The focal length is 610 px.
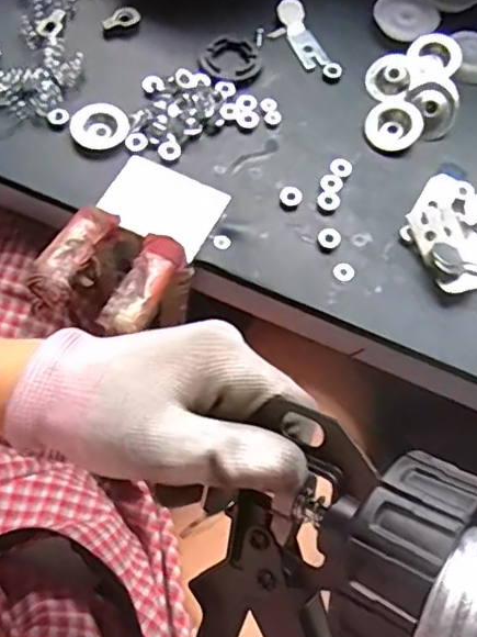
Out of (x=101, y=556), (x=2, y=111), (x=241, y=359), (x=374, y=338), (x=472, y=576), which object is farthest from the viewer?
(x=2, y=111)

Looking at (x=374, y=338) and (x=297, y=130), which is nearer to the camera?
(x=374, y=338)

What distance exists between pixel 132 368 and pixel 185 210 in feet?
0.660

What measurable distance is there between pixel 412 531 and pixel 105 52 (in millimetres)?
416

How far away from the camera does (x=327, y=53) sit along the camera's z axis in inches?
19.05

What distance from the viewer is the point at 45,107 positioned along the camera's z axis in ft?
1.431

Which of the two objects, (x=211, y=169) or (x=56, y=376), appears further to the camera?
(x=211, y=169)

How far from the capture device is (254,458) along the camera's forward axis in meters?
0.212

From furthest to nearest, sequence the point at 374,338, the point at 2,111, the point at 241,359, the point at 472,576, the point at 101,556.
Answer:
the point at 2,111, the point at 374,338, the point at 101,556, the point at 241,359, the point at 472,576

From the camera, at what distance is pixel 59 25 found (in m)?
0.465

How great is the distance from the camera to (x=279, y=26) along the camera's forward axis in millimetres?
486

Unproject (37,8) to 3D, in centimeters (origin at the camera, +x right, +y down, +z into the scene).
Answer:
(-14.8, -22.8, 46.6)

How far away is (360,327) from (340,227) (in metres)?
0.071

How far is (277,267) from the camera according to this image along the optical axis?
40.2 centimetres

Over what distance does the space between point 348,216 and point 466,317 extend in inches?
4.02

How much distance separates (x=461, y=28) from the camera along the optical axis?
19.28 inches

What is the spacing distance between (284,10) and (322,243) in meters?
0.203

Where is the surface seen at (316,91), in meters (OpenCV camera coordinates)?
(0.057, -0.167, 0.467)

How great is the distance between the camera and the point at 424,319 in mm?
393

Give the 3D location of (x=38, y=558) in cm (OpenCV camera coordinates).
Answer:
(-12.1, 14.5, 35.9)

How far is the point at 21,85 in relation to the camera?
44.1cm

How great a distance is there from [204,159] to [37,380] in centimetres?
24.5
